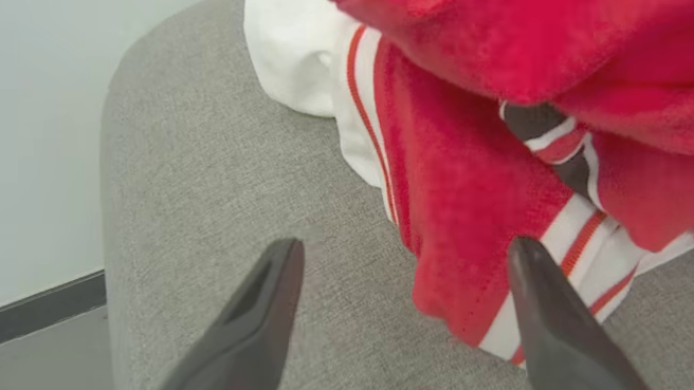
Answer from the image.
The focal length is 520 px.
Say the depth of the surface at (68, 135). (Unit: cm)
50.4 cm
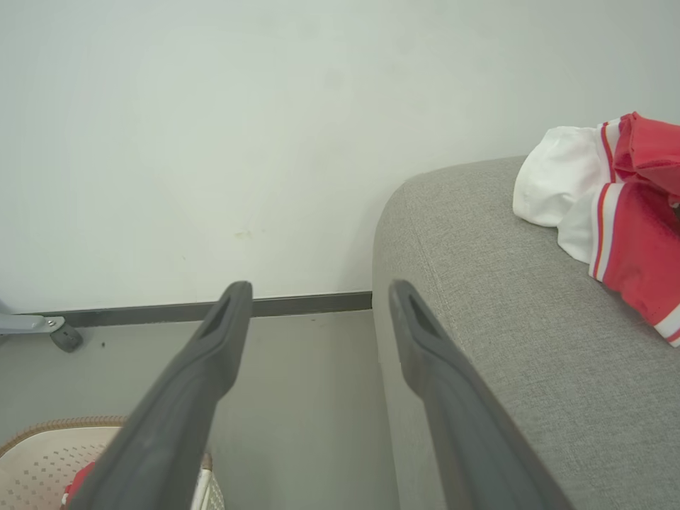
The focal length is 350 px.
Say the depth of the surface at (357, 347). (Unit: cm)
65.9 cm
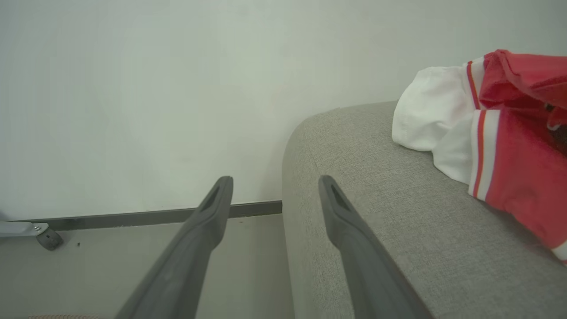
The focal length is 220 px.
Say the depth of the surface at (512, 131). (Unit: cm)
13.8 cm
